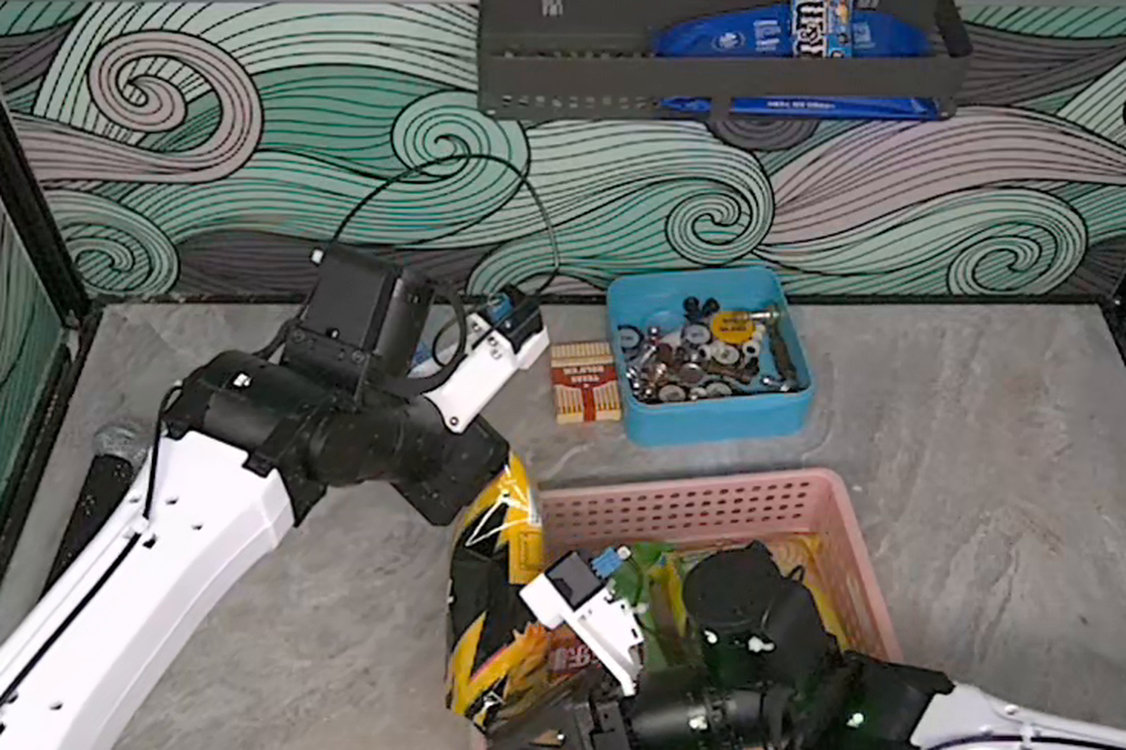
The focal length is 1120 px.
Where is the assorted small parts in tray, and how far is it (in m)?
(712, 355), 1.173 m
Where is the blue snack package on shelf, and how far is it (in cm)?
(818, 19), 91.5 cm
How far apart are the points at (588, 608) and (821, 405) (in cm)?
54.5
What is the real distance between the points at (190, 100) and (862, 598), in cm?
77.8
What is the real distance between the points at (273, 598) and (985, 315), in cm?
81.1
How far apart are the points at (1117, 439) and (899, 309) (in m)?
0.260
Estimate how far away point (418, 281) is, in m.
0.615
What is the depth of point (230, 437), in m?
0.527
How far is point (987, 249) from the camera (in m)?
1.231
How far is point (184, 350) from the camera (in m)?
1.198
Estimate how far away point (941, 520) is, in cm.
105.6
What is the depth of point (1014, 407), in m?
1.139
